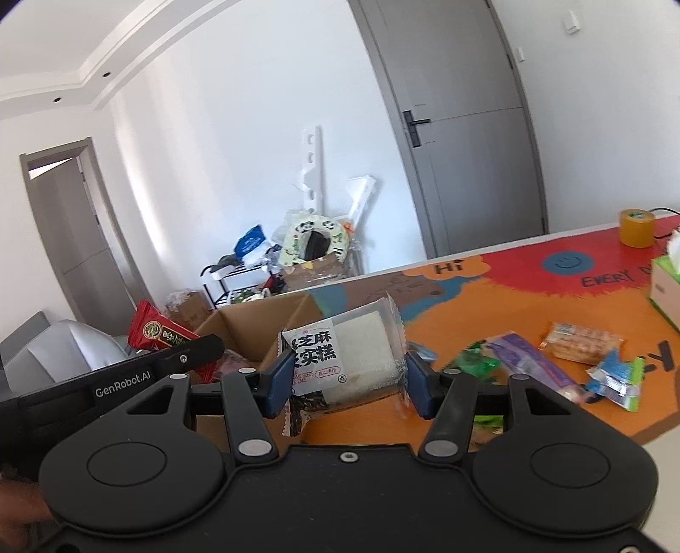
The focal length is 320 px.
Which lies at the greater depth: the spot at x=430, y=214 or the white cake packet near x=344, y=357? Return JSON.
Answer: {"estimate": "spot at x=430, y=214"}
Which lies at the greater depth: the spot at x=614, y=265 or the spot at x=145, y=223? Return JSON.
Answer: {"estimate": "spot at x=145, y=223"}
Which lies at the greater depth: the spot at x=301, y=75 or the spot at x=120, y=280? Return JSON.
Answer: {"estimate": "spot at x=120, y=280"}
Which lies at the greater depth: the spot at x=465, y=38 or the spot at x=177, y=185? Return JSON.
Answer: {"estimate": "spot at x=177, y=185"}
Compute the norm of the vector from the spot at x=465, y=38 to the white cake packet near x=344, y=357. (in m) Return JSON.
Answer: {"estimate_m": 2.05}
